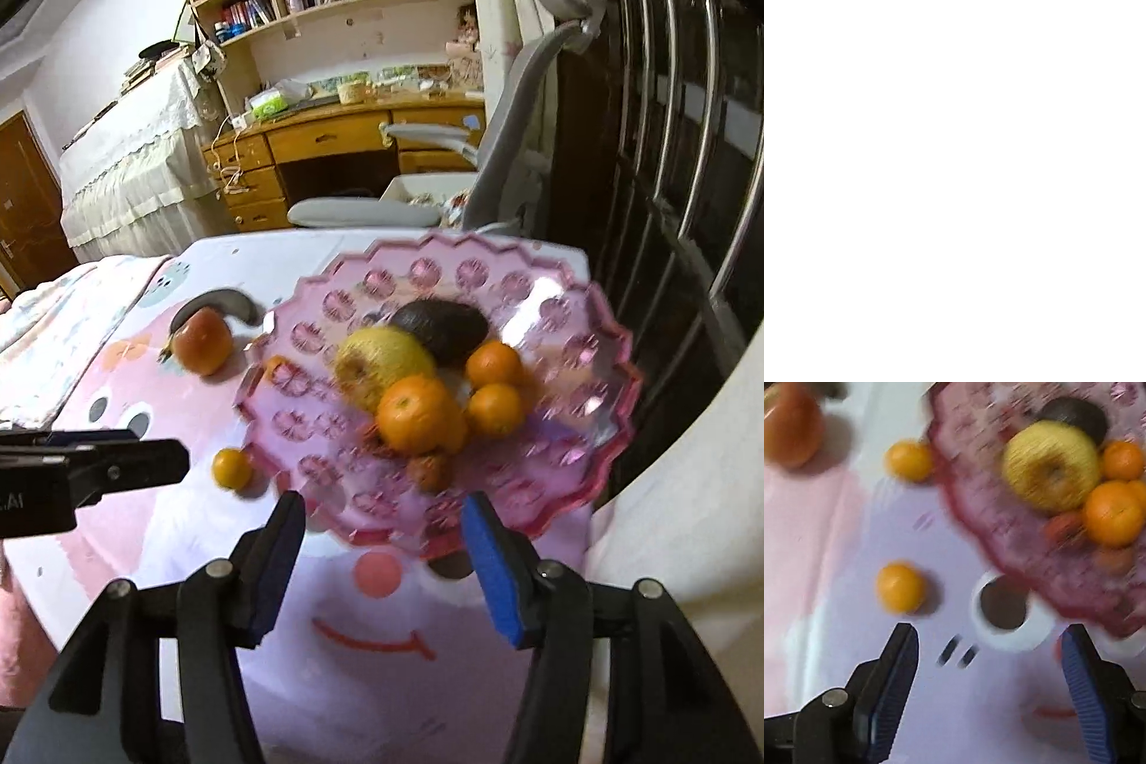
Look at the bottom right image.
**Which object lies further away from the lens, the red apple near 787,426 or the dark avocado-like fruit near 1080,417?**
dark avocado-like fruit

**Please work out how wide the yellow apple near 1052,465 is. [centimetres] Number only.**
6.6

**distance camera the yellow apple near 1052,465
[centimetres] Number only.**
22.8

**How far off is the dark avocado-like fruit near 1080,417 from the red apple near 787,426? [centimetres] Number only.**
22.2

